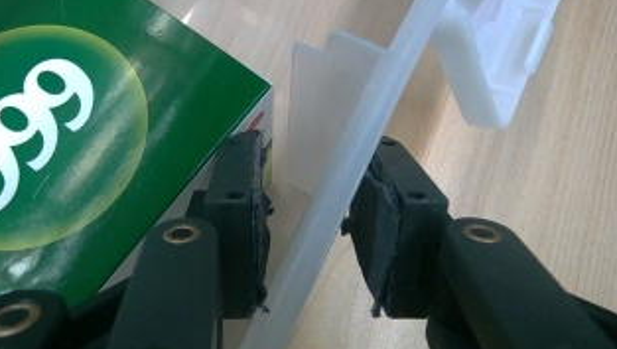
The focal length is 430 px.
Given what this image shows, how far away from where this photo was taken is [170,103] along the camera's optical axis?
9.5 centimetres

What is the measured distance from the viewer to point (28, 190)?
8.5 centimetres

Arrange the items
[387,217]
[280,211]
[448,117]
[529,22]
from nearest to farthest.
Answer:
[387,217] → [529,22] → [280,211] → [448,117]

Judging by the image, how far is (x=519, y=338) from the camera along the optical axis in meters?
0.053

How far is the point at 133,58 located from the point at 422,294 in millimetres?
81

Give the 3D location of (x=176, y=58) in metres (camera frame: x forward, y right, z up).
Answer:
(0.098, -0.031, 0.027)

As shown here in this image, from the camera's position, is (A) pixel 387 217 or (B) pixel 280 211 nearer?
(A) pixel 387 217

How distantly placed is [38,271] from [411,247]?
0.073 m

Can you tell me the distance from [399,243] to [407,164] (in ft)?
0.060

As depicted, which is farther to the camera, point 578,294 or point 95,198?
point 578,294

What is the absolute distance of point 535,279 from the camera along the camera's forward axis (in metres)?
0.064

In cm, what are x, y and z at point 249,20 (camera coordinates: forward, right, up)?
(19.8, -2.8, 7.2)

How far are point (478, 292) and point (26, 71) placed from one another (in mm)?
102

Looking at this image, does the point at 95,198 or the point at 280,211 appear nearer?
the point at 95,198

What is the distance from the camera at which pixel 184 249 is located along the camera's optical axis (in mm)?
66

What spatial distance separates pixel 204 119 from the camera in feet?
0.310

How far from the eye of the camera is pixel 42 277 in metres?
0.081

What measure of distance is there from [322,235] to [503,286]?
0.027m

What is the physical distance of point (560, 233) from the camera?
0.591 feet

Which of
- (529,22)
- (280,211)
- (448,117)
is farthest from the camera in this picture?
(448,117)

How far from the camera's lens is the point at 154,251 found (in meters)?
0.065

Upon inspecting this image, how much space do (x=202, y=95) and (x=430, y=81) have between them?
131mm

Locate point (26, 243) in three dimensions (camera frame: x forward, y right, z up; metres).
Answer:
(0.082, -0.057, -0.014)
